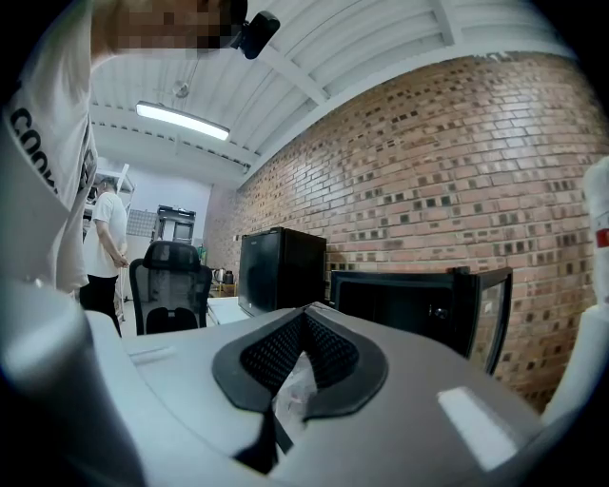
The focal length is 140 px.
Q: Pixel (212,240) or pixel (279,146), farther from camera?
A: pixel (212,240)
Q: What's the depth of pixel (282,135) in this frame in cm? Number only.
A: 174
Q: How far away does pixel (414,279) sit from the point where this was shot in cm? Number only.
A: 28
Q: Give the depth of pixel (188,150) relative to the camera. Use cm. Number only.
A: 182
